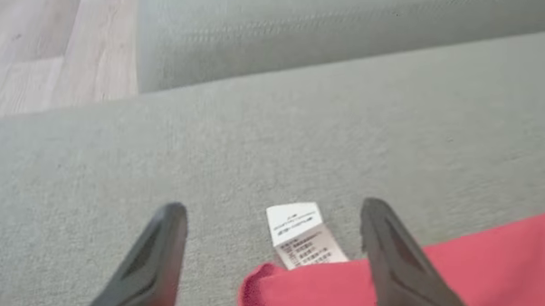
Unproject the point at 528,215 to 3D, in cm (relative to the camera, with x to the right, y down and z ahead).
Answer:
(12.3, 3.0, 21.0)

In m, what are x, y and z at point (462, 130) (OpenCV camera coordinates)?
(0.112, -0.013, 0.262)

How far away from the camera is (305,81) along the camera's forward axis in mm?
327

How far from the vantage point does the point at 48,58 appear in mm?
1110

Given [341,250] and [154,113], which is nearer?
[341,250]

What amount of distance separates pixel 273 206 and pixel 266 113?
87 millimetres

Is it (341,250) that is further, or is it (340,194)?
(340,194)

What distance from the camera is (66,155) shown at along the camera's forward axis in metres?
0.283

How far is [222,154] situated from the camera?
10.44 inches

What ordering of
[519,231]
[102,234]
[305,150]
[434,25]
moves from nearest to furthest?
[519,231] < [102,234] < [305,150] < [434,25]

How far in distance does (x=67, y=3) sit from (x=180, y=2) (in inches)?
40.31

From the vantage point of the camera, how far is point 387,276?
83 mm

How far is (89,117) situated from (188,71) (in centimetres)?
18.0

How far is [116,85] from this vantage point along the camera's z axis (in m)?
1.005

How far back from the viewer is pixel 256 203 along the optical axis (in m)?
0.231

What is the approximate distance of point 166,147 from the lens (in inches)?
10.91

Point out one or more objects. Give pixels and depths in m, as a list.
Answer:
- white care label [301,234]: 0.212 m

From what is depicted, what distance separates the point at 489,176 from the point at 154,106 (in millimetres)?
223
